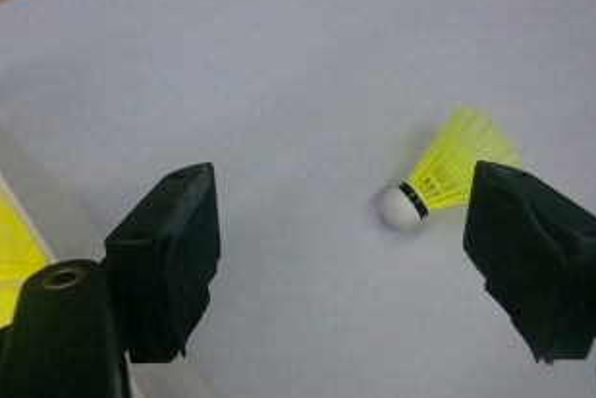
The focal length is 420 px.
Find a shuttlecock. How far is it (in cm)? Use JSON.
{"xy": [446, 170], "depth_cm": 25.5}
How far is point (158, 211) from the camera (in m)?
0.083
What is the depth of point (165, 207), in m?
0.084
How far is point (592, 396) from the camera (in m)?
0.264
